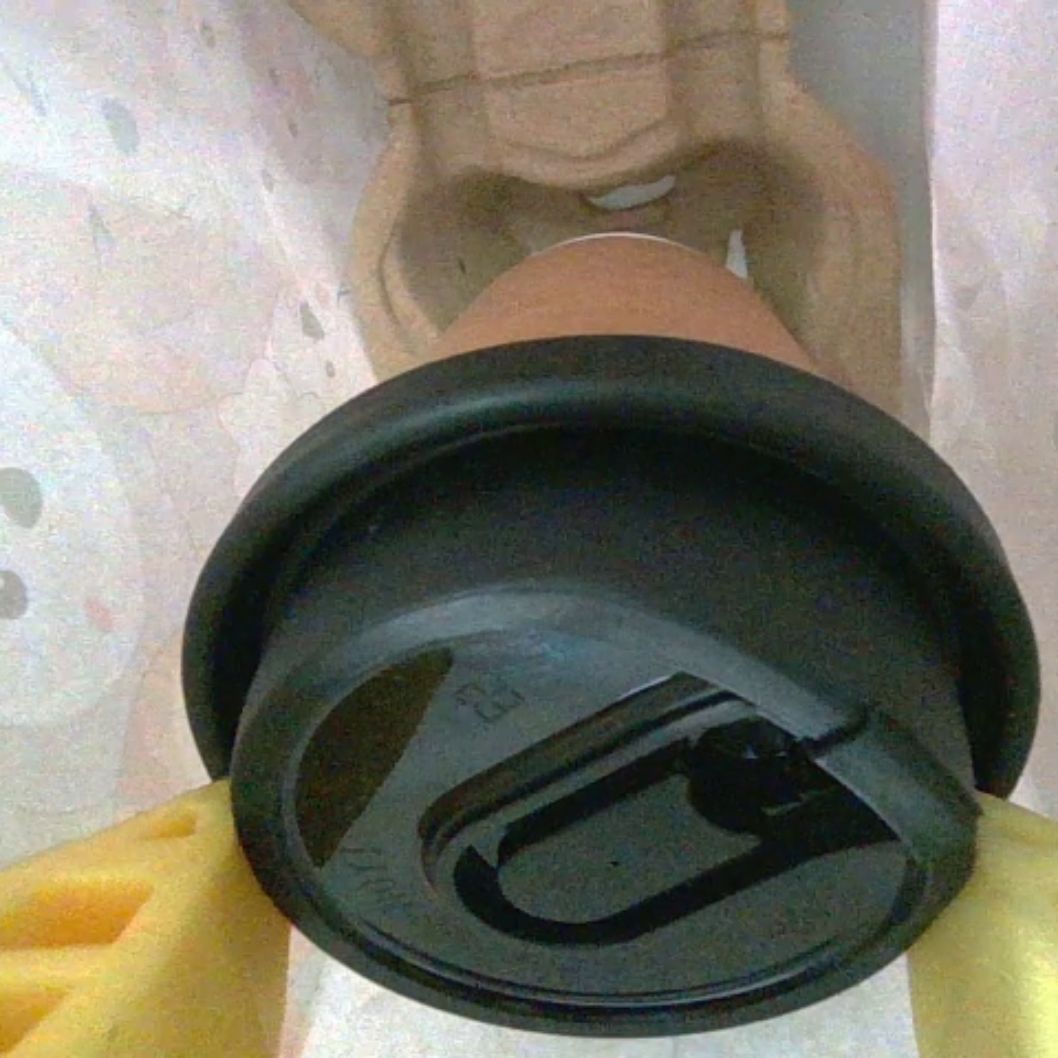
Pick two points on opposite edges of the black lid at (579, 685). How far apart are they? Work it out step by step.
True size ≈ 9.0 cm
Opposite edges: (186, 685), (1034, 685)
Size in the image = 1034 - 186 = 848 px
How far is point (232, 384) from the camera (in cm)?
24.3
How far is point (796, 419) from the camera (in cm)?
7.7
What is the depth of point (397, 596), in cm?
7.1
